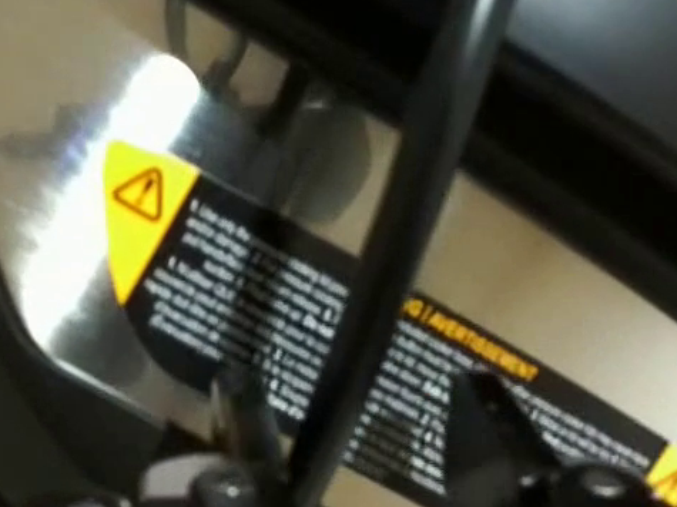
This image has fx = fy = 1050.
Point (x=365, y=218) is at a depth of 8 inches.
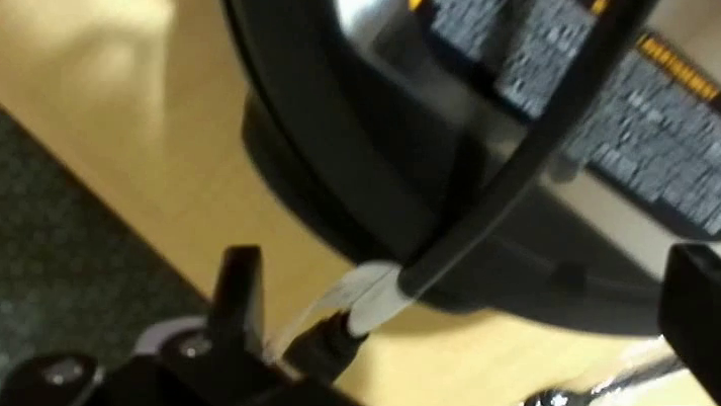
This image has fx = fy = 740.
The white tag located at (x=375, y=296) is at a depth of 9 inches.
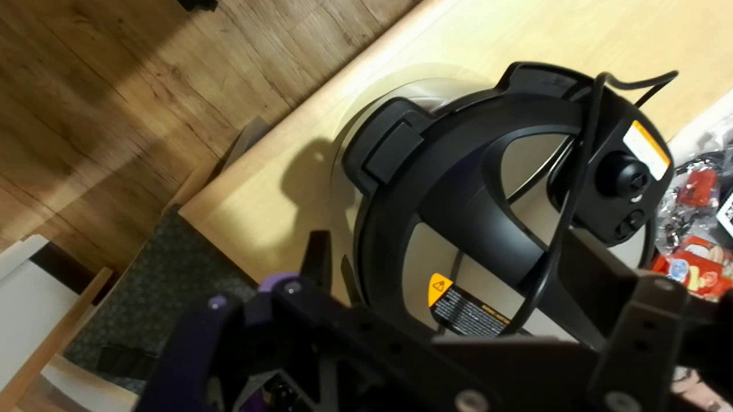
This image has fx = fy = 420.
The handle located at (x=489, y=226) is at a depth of 11 inches.
